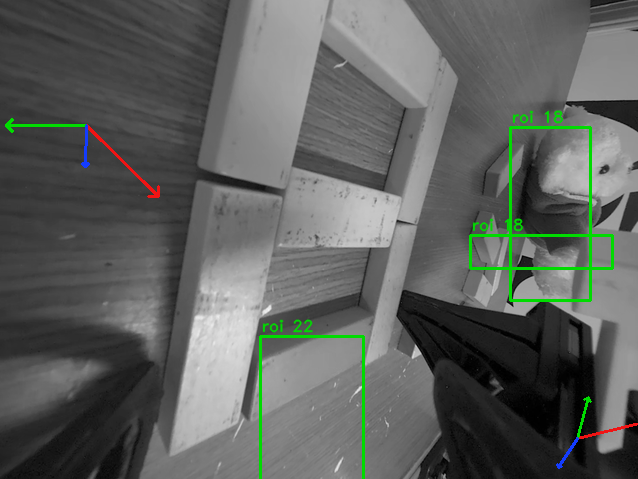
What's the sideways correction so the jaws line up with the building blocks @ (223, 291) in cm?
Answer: left 2.2 cm
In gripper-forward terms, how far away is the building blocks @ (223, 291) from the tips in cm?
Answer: 1.4 cm
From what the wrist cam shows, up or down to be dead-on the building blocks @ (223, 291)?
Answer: up
